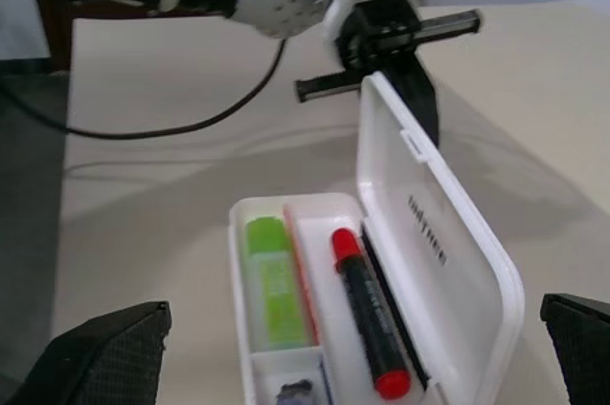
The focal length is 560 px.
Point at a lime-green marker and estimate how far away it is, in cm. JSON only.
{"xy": [277, 320], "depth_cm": 28.9}
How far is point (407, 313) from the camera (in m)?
0.294
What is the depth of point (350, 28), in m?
0.338
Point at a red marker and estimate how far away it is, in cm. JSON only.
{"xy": [371, 316], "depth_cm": 28.7}
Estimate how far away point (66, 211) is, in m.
0.372
